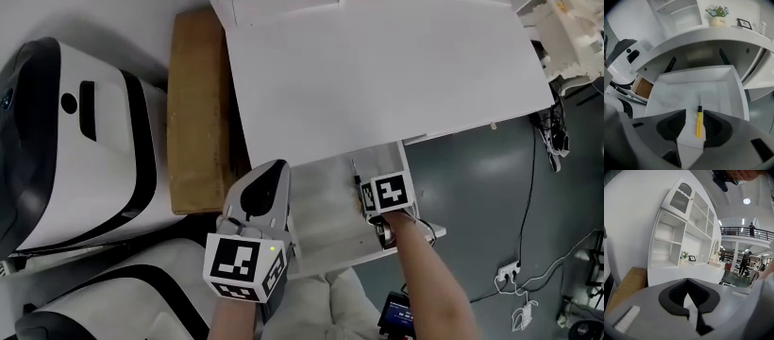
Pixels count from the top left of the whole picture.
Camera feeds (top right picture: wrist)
Camera-to-spot at pixel [735, 103] range? (Unit: centimetres) Reply in plain English. 11.0 cm from the camera.
Camera-to-screwdriver located at [699, 123] range? (Unit: centimetres) Reply in plain English. 14.7 cm from the camera.
Camera-to-spot at pixel [701, 78] range? (Unit: centimetres) Reply in plain English. 20.6 cm from the camera.
Camera-to-spot at pixel [691, 127] range? (Unit: centimetres) Reply in plain English. 15.9 cm from the camera.
